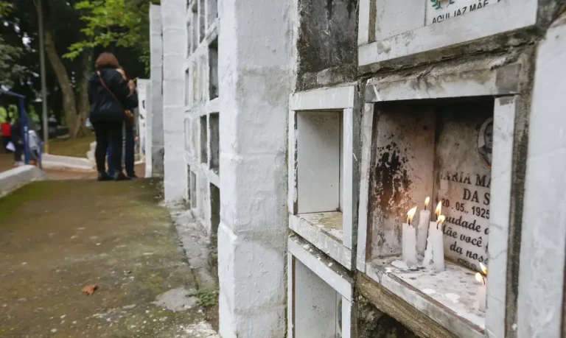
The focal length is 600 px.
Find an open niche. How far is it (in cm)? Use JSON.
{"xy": [324, 169], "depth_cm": 183.4}
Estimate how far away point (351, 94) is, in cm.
146.4
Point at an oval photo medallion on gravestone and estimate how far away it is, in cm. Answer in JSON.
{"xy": [486, 141], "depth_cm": 137.3}
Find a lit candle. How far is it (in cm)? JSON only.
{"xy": [430, 238], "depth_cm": 142.7}
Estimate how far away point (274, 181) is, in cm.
188.8
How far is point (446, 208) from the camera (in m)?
1.497
